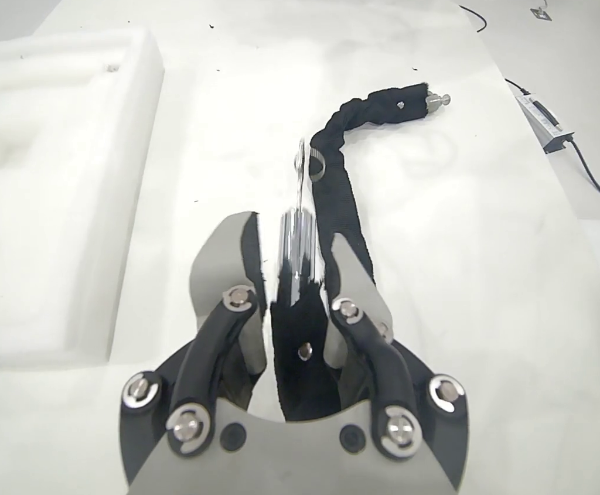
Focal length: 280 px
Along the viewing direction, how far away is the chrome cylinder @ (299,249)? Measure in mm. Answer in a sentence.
I'd say 123 mm.
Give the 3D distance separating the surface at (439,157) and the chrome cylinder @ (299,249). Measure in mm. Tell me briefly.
Around 209 mm, point to point.
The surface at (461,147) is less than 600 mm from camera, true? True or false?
true
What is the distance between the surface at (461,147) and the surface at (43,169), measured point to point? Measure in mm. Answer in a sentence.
They're about 355 mm apart.
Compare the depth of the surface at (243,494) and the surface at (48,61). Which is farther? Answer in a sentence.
I think the surface at (48,61).
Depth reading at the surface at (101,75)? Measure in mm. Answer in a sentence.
The surface at (101,75) sits about 237 mm away.
